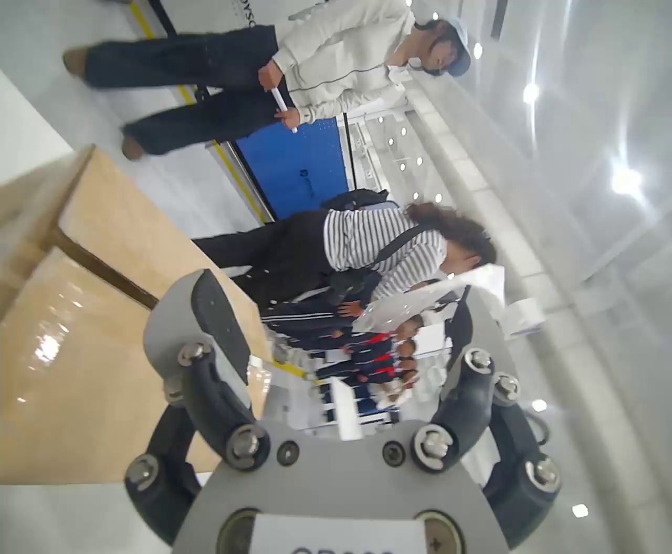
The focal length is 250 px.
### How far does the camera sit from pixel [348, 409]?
1.851 m.

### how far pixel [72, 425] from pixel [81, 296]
0.077 m.

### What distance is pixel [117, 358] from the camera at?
0.167 m.

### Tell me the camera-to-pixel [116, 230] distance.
0.179 m.

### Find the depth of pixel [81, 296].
0.144 m.

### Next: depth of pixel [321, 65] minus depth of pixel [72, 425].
0.870 m.

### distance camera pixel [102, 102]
1.069 m.

